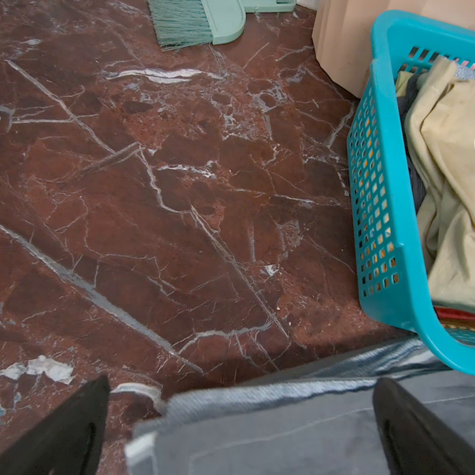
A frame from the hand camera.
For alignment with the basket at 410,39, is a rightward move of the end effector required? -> yes
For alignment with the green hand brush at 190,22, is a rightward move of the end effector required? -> no
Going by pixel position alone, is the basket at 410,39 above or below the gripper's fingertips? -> In the picture, the basket at 410,39 is above the gripper's fingertips.
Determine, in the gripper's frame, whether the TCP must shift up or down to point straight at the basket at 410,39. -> Move up.
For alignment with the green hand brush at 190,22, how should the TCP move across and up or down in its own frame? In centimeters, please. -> Move 5.6 centimeters left and 15.7 centimeters up.
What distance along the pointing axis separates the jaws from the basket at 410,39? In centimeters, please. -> About 21.7 centimeters, forward only.
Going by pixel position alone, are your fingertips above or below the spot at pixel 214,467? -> The fingertips appear above the spot at pixel 214,467 in the photo.
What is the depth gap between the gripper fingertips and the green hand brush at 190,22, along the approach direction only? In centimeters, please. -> Around 32.5 centimeters forward.
